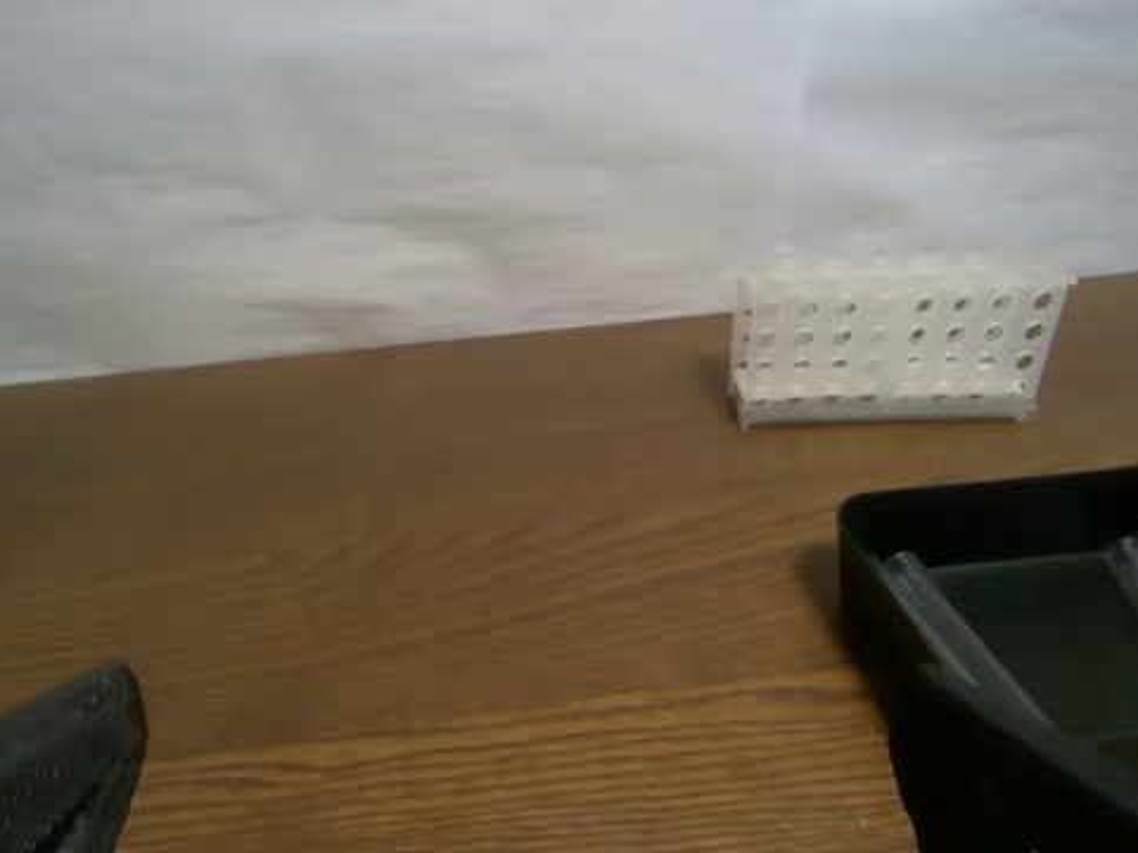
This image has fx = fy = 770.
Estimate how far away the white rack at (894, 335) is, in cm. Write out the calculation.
Physical span ≈ 18.7 cm
Opposite edges: (733, 340), (1051, 340)
Apparent span = 1051 - 733 = 318 px
Depth = focal length · physical span / apparent span = 770 · 18.7 / 318 = 45.3 cm
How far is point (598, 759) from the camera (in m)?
0.286
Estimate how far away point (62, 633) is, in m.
0.364
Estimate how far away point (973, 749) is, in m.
0.077
